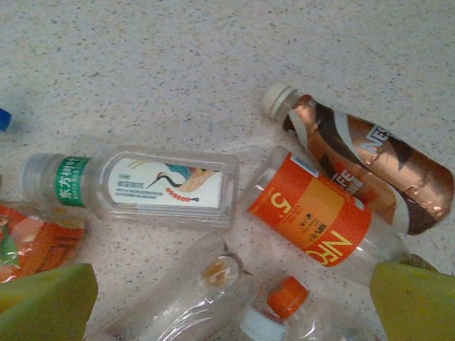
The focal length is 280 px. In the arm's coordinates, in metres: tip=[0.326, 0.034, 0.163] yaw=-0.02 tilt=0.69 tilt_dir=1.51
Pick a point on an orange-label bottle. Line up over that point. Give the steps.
Orange-label bottle: pixel (319, 220)
Where the gripper would land: (226, 256)
Error right in the picture ≈ 0.064 m
Error up in the picture ≈ 0.024 m
Picture right, in the arm's axes = (cos(yaw), sin(yaw)) = (cos(-0.02), sin(-0.02)) = (1.000, -0.020)
Picture up, in the arm's axes = (-sin(yaw), cos(yaw)) = (0.020, 1.000)
Move = error right × picture right + error up × picture up = 0.064 × (1.000, -0.020) + 0.024 × (0.020, 1.000) = (0.064, 0.023) m
New position = tip + move = (0.326, 0.034) + (0.064, 0.023) = (0.390, 0.057) m
Length of the move = √(0.064² + 0.023²) = 0.068 m
Already lined up (within 0.02 m)? 0.068 ≥ 0.02, so no
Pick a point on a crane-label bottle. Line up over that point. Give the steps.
Crane-label bottle: pixel (163, 186)
Where the gripper would land: (226, 256)
Error right in the picture ≈ -0.043 m
Error up in the picture ≈ 0.047 m
Picture right, in the arm's axes = (cos(yaw), sin(yaw)) = (cos(-0.02), sin(-0.02)) = (1.000, -0.020)
Picture up, in the arm's axes = (-sin(yaw), cos(yaw)) = (0.020, 1.000)
Move = error right × picture right + error up × picture up = -0.043 × (1.000, -0.020) + 0.047 × (0.020, 1.000) = (-0.042, 0.048) m
New position = tip + move = (0.326, 0.034) + (-0.042, 0.048) = (0.284, 0.082) m
Length of the move = √((-0.042)² + 0.048²) = 0.064 m
Already lined up (within 0.02 m)? 0.064 ≥ 0.02, so no
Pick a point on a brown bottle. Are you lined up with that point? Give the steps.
Brown bottle: pixel (362, 160)
Where the gripper would land: (226, 256)
Error right in the picture ≈ 0.102 m
Error up in the picture ≈ 0.068 m
Picture right, in the arm's axes = (cos(yaw), sin(yaw)) = (cos(-0.02), sin(-0.02)) = (1.000, -0.020)
Picture up, in the arm's axes = (-sin(yaw), cos(yaw)) = (0.020, 1.000)
Move = error right × picture right + error up × picture up = 0.102 × (1.000, -0.020) + 0.068 × (0.020, 1.000) = (0.103, 0.066) m
New position = tip + move = (0.326, 0.034) + (0.103, 0.066) = (0.429, 0.100) m
Length of the move = √(0.103² + 0.066²) = 0.122 m
Lined up (within 0.02 m)? 0.122 ≥ 0.02, so no
